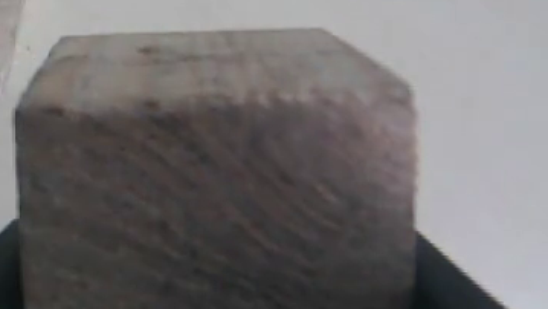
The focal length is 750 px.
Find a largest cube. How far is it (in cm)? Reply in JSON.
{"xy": [215, 181], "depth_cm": 8.6}
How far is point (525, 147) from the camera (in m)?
0.29
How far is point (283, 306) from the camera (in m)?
0.09
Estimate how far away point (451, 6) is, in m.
0.28
